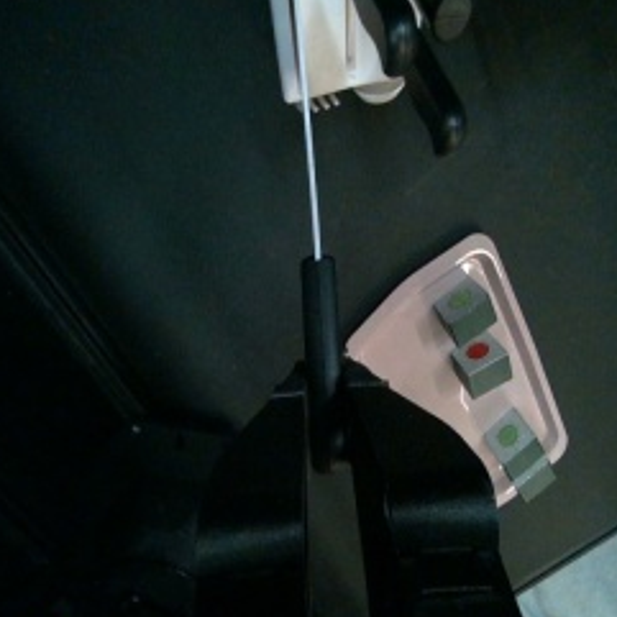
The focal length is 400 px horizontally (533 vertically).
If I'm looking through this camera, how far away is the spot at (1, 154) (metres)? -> Looks like 0.300 metres.
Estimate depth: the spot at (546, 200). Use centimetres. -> Its depth is about 31.4 centimetres.
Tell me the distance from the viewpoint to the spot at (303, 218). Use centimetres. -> I'd say 31.7 centimetres.
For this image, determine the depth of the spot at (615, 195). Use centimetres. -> The depth is 31.3 centimetres.
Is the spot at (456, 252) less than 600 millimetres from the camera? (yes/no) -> Yes.
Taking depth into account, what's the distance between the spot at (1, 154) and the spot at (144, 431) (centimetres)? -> Just about 19.5 centimetres.
